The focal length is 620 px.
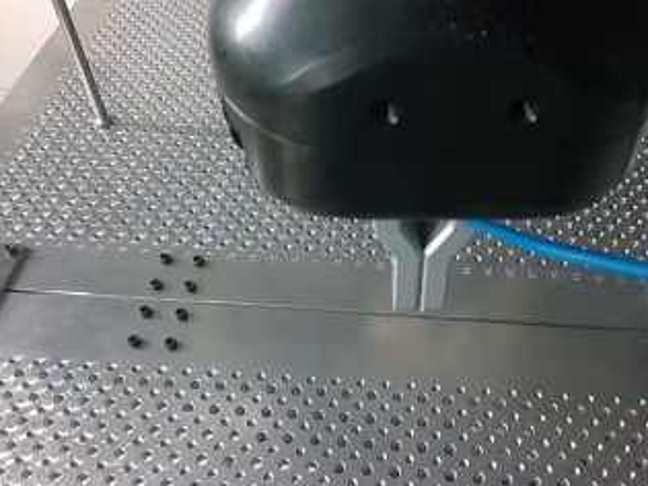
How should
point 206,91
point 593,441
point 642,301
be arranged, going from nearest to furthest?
point 593,441, point 642,301, point 206,91

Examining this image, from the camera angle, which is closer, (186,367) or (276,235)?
(186,367)

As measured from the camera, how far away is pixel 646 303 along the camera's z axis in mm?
533

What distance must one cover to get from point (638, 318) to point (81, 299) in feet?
1.589

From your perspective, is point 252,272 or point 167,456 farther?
point 252,272

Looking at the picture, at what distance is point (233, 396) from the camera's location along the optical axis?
49.3 centimetres

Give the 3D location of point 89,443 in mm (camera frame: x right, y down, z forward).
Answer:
(-171, 147, 470)

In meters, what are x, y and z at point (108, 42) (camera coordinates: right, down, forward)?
(-0.278, -0.259, 0.848)

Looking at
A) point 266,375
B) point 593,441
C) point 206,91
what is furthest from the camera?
point 206,91

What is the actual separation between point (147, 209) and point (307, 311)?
20.8 centimetres

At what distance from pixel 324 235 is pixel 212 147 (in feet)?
0.597

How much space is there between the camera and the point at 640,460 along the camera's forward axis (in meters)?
0.440

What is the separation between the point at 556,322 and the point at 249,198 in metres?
0.319

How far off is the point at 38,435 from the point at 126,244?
192 millimetres

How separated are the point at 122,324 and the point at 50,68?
42.2cm

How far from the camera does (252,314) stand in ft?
1.782

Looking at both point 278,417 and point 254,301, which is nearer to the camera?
point 278,417

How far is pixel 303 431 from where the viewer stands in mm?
468

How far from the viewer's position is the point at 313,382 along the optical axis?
1.627 feet

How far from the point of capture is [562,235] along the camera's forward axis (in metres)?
0.590

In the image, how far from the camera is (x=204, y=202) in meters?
0.640

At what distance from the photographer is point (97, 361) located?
1.698 ft

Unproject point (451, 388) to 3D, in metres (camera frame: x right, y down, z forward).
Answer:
(0.101, 0.115, 0.486)
